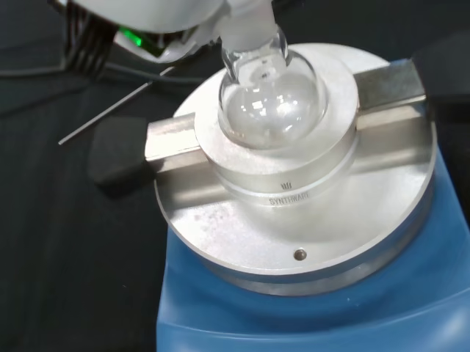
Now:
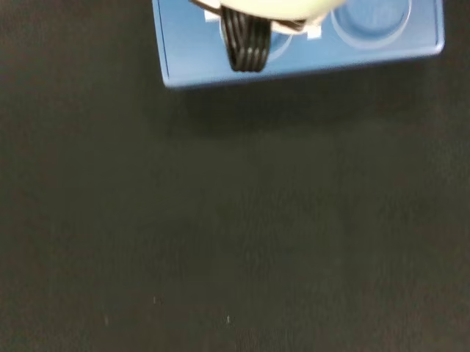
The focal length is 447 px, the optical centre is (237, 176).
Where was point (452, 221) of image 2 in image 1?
out of view
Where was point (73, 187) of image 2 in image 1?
out of view
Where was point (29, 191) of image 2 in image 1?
out of view
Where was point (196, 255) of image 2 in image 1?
out of view
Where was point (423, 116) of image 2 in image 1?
out of view
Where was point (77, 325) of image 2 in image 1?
out of view
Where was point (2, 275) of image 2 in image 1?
out of view
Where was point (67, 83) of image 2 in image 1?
out of view
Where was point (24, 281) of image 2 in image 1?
out of view
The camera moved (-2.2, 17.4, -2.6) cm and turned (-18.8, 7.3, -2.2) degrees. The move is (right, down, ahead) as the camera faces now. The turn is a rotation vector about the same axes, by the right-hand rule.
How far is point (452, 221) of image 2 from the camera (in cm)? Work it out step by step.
In image 1: out of view, so can't triangulate
Depth by eye ≈ 26.3 cm
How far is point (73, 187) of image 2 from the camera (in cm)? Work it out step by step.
In image 1: out of view, so can't triangulate
Depth by eye ≈ 29.2 cm
